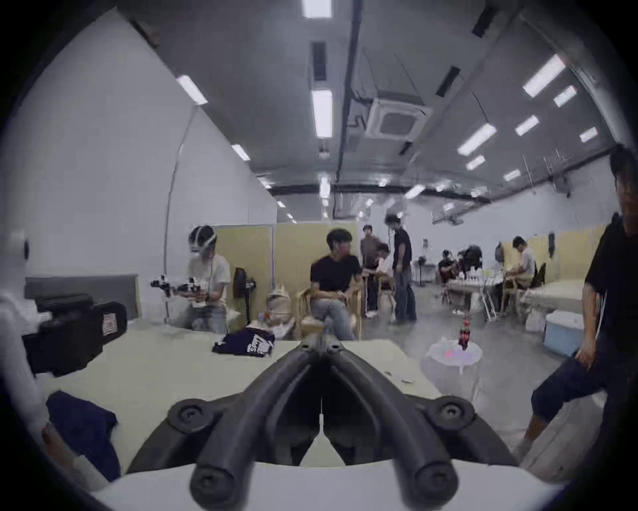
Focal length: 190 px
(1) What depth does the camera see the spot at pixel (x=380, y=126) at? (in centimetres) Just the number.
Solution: 280.0
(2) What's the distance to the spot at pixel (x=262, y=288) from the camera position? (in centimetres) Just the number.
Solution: 211.2
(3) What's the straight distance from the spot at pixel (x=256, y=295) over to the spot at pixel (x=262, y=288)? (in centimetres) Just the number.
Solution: 11.2
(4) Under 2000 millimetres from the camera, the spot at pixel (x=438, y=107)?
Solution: No
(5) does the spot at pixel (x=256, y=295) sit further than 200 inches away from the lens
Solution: No
